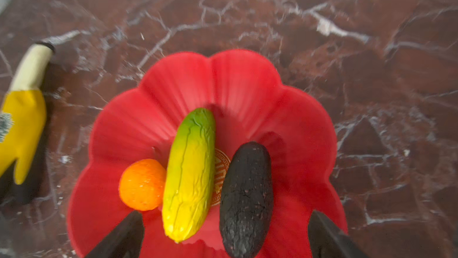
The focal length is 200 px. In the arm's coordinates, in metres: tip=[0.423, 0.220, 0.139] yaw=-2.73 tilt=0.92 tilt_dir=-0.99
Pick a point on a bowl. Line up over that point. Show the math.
Bowl: pixel (253, 87)
Going straight down, the gripper lands at: (241, 214)
Gap right in the image ≈ 0.017 m
Gap up in the image ≈ 0.117 m
Image right, in the arm's axes = (cos(yaw), sin(yaw)) = (cos(-2.73), sin(-2.73)) = (-0.916, -0.400)
Image up, in the arm's axes = (-sin(yaw), cos(yaw)) = (0.400, -0.916)
Move = gap right · image right + gap up · image up = 0.017 · (-0.916, -0.400) + 0.117 · (0.400, -0.916) = (0.031, -0.114) m
Target = tip + move = (0.423, 0.220) + (0.031, -0.114) = (0.454, 0.106) m
Distance to move = √(0.031² + (-0.114)²) = 0.118 m
Lined up to begin with (within 0.02 m)? 0.118 ≥ 0.02, so no
